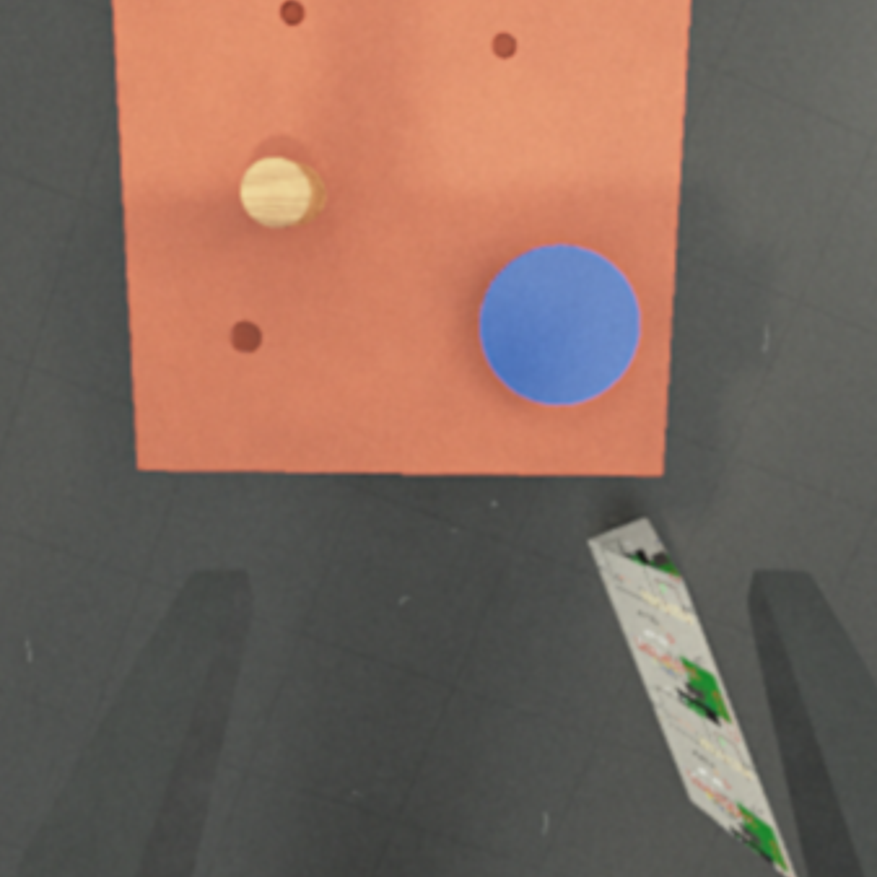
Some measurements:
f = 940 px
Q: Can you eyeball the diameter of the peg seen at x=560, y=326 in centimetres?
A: 5.1
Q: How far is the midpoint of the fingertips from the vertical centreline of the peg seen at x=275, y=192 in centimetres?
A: 7.8
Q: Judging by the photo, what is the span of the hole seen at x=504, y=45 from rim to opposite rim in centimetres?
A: 0.8
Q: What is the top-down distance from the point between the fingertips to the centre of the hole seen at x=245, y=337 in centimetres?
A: 7.6
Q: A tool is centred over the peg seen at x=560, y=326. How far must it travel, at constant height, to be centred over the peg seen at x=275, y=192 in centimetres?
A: 9.3
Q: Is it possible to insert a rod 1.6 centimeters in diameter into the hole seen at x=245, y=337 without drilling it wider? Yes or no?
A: no
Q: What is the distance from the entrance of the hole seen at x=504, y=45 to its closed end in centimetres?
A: 0.6
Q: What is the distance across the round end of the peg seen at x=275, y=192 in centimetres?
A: 1.9
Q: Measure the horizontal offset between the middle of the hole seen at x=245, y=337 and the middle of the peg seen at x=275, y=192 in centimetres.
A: 4.9
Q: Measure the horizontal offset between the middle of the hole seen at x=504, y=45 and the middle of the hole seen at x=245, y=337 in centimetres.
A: 12.3
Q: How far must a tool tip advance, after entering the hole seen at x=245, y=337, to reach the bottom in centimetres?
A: 0.6
